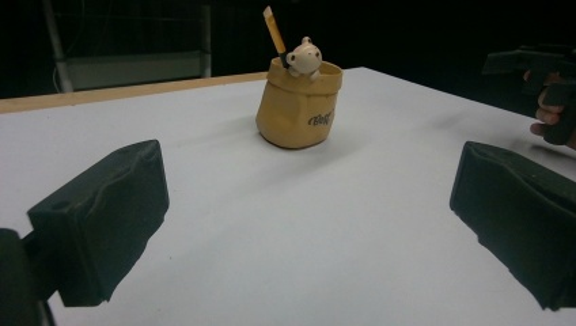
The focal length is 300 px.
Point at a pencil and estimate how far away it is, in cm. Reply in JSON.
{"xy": [283, 55], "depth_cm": 26.3}
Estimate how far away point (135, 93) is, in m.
0.406
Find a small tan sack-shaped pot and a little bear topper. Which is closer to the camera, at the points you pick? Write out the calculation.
Small tan sack-shaped pot: at (295, 117), depth ≈ 28.5 cm
Little bear topper: at (304, 57), depth ≈ 25.2 cm
Compare the depths: 25.2 < 28.5
Closer: little bear topper
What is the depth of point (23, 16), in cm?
132.9
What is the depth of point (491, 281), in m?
0.189
